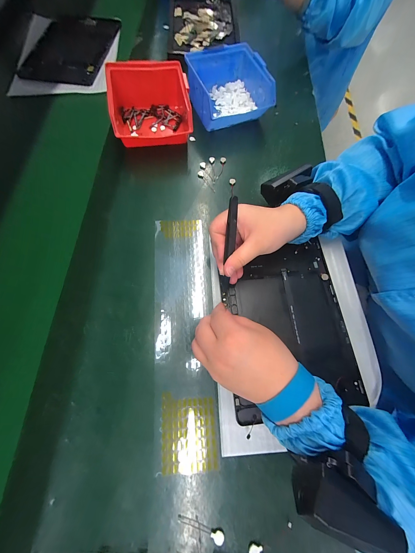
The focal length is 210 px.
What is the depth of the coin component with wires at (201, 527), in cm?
20.5
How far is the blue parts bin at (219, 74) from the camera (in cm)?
38.3
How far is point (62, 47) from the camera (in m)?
0.45
